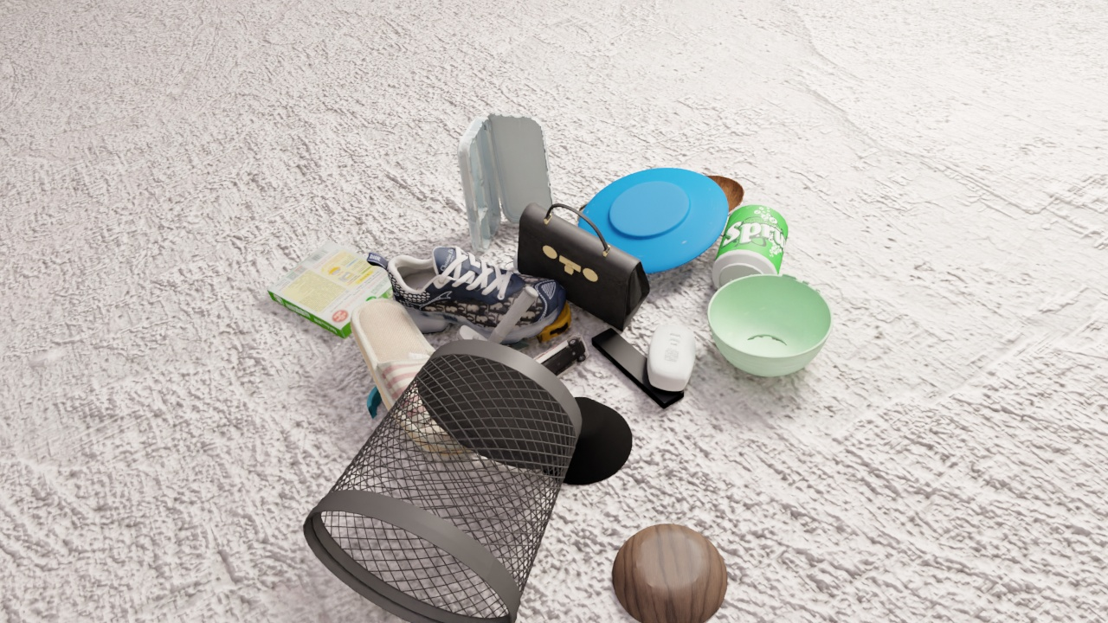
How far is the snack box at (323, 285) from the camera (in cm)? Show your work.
Edges: (299, 315), (365, 255)
True span parallel to the image plane ≈ 13.6 cm
Apparent span = sqrt((365 - 299)^2 + (315 - 255)^2) = 89 px
Focal length ≈ 790 px
Distance from the camera = focal length * true span / apparent span = 790 * 13.6 / 89 = 120.7 cm
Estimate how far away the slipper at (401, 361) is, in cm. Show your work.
Edges: (377, 298), (446, 458)
True span parallel to the image plane ≈ 22.2 cm
Apparent span = sqrt((446 - 377)^2 + (458 - 298)^2) = 174 px
Distance from the camera = focal length * true span / apparent span = 790 * 22.2 / 174 = 100.8 cm
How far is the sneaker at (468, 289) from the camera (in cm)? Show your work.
Edges: (370, 264), (563, 288)
True span parallel to the image plane ≈ 26.2 cm
Apparent span = sqrt((563 - 370)^2 + (288 - 264)^2) = 194 px
Distance from the camera = focal length * true span / apparent span = 790 * 26.2 / 194 = 106.7 cm
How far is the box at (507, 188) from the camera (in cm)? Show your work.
Edges: (469, 126), (487, 248)
True span parallel to the image plane ≈ 18.5 cm
Apparent span = sqrt((487 - 469)^2 + (248 - 126)^2) = 123 px
Distance from the camera = focal length * true span / apparent span = 790 * 18.5 / 123 = 118.8 cm
